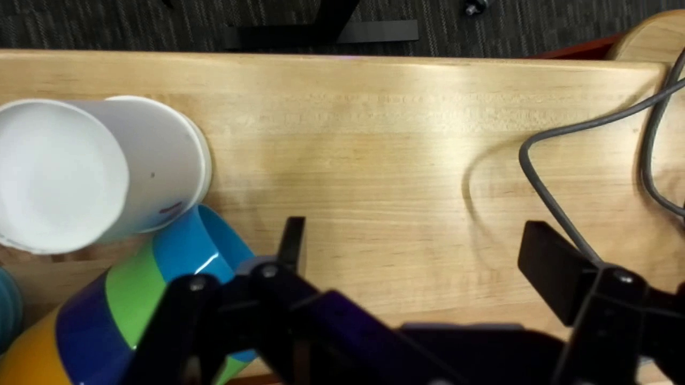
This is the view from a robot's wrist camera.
I'd like the distance from the camera to pixel (x=526, y=61). A rough figure will do. Use a full sentence. Answer: The distance between the lens and pixel (x=526, y=61) is 29 cm.
In this picture, how far from the camera is pixel (x=646, y=56)? A rough figure will do. Use a full sentence. Answer: The camera depth at pixel (x=646, y=56) is 66 cm.
Checking: how far is pixel (x=431, y=23) from my camera right now? A rough figure will do. Use a full sentence. Answer: From the viewpoint of this photo, pixel (x=431, y=23) is 113 cm away.
Give an estimate of the distance between pixel (x=431, y=23) and pixel (x=646, y=56). A rough figure will do. Use a full sentence. Answer: The direct distance between pixel (x=431, y=23) and pixel (x=646, y=56) works out to 59 cm.
Camera-to-pixel (x=326, y=137) range? A rough figure will do. Use a full sentence. Answer: The camera sees pixel (x=326, y=137) at a depth of 27 cm.
